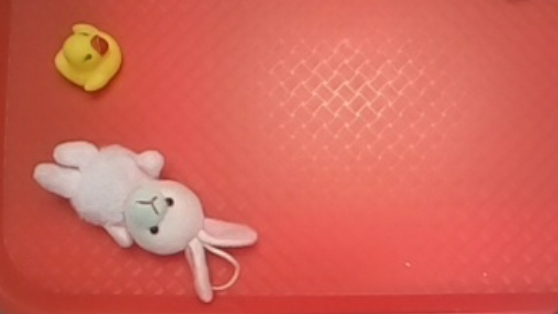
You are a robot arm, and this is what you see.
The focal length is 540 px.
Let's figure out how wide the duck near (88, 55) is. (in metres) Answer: 0.029
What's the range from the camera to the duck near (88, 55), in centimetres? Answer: 26.8
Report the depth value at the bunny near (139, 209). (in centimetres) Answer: 25.1
